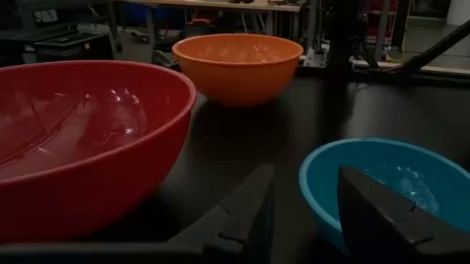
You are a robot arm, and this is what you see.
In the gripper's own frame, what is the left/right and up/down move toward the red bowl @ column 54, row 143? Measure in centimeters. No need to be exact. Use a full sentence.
To line the gripper up with the red bowl @ column 54, row 143 in its own frame, it should move 26 centimeters left and 8 centimeters down.

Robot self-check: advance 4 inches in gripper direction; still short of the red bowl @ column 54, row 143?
Yes

